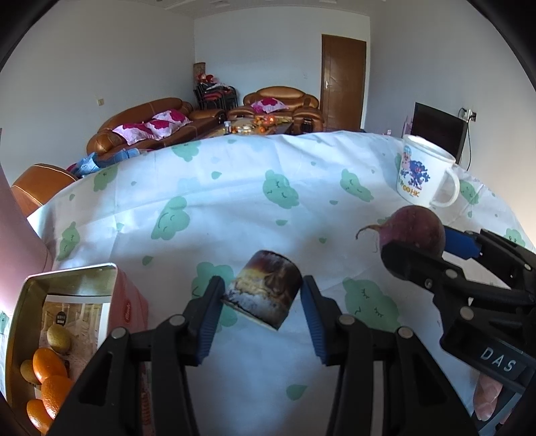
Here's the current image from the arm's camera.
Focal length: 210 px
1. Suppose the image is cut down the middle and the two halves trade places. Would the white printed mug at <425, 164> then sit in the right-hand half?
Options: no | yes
no
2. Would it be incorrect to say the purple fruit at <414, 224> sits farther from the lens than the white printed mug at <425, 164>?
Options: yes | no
yes
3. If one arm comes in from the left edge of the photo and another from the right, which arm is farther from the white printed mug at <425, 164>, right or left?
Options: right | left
left
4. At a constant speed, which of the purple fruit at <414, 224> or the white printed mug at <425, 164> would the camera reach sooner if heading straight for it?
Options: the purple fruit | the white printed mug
the purple fruit
